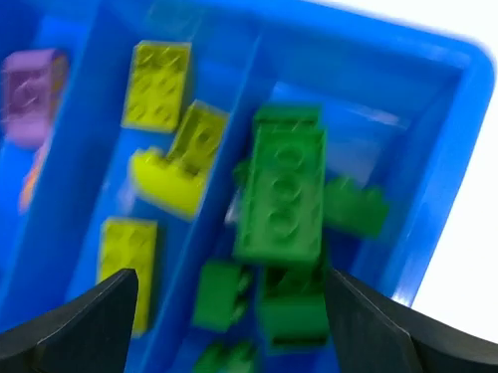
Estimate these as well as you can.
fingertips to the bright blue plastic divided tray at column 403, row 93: 109 mm
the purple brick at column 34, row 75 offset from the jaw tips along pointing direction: 142 mm
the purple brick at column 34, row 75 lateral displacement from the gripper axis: 119 mm left
